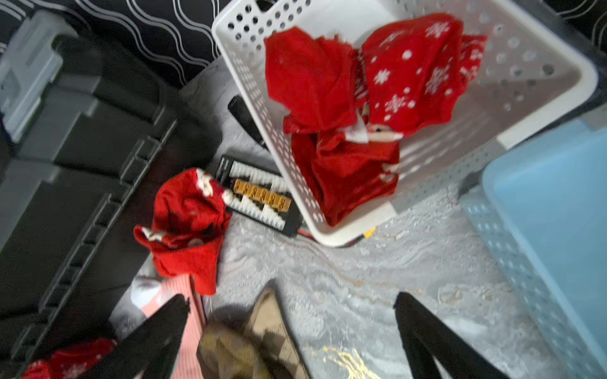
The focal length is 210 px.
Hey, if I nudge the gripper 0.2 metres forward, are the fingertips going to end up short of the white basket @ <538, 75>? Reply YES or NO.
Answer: NO
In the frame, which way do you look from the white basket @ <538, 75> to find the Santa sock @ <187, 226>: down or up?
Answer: down
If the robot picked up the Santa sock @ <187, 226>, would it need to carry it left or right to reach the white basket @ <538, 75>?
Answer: right
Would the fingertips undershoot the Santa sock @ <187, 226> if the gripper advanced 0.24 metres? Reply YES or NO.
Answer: NO
